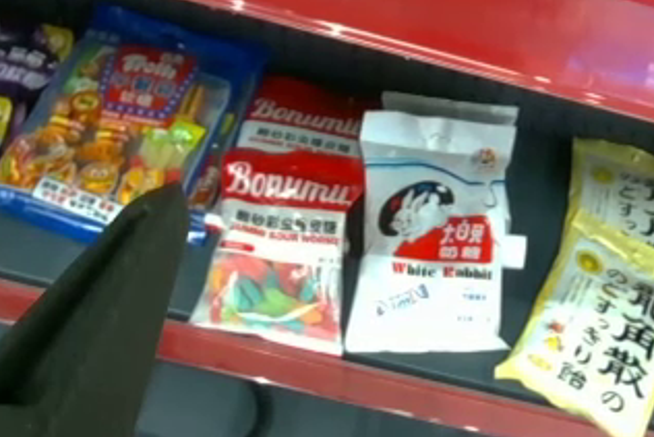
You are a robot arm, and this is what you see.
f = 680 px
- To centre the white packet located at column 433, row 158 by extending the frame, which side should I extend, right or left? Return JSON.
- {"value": "right"}
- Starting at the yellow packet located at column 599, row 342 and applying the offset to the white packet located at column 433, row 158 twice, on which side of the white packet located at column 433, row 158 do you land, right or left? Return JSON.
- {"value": "left"}
